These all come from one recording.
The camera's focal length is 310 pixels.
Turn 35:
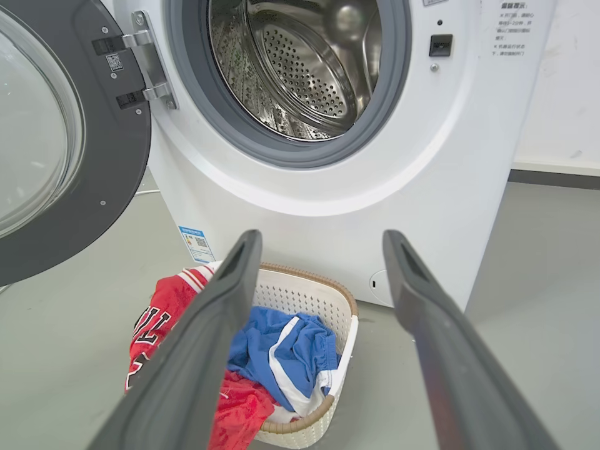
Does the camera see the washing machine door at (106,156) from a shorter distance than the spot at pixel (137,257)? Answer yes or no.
yes
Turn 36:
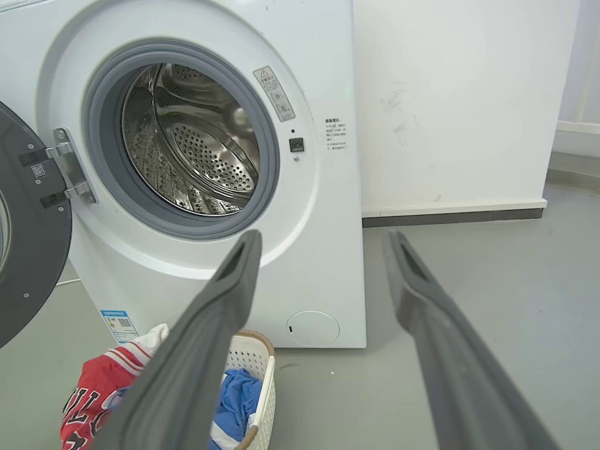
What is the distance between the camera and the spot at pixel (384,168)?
I'd say 43 inches.
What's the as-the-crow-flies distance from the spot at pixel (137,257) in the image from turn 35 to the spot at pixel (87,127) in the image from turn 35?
About 21 inches.
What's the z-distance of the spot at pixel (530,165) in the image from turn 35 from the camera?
The camera is 34 inches from the spot at pixel (530,165) in the image from turn 35.
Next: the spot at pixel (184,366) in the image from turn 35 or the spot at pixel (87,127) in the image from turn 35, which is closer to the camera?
The spot at pixel (184,366) in the image from turn 35.
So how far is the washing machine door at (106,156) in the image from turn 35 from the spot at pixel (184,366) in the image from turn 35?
Close to 20 inches.
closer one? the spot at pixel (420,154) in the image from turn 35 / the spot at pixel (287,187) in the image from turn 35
The spot at pixel (420,154) in the image from turn 35, I think.
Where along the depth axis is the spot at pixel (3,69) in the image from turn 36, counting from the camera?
19 inches from the camera.
